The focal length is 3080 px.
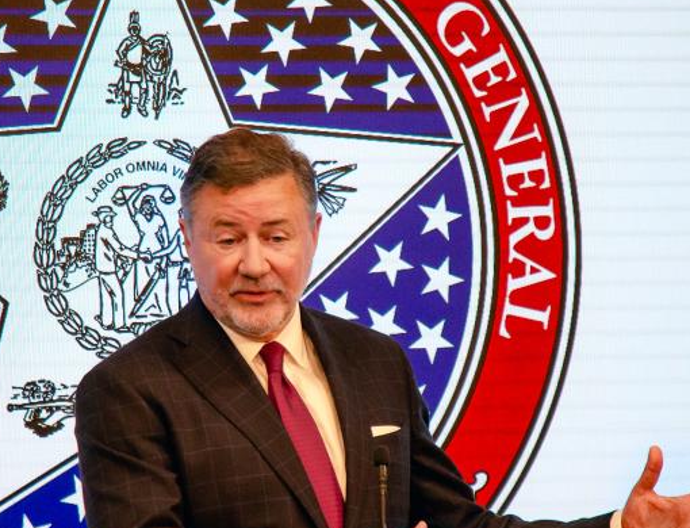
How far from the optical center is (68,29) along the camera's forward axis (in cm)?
720

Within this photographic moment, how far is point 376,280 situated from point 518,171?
0.45 meters

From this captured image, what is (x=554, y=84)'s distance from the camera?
752 centimetres

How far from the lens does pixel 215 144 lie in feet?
16.4

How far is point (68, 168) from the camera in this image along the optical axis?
7.16m

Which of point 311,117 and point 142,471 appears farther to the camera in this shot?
point 311,117

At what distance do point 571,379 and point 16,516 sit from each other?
54.3 inches

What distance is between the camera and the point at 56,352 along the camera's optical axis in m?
7.10

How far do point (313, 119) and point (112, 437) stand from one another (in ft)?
8.87

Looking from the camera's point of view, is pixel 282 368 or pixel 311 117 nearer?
pixel 282 368

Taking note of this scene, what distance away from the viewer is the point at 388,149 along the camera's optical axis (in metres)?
7.38

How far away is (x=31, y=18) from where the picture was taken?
23.7ft

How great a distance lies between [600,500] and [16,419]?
4.64ft

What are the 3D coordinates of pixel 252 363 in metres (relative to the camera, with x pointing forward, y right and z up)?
(5.10, -0.15, -0.16)

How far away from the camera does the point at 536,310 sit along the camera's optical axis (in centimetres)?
739

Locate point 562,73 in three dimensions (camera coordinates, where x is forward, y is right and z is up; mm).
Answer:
(7528, 529, 463)

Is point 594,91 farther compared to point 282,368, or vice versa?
point 594,91

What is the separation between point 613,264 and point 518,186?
0.30 meters

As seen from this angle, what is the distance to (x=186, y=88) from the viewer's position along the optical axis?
7209 mm

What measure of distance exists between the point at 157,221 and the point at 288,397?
2262 millimetres

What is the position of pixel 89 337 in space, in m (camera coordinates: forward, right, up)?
(7.13, -0.59, -0.17)
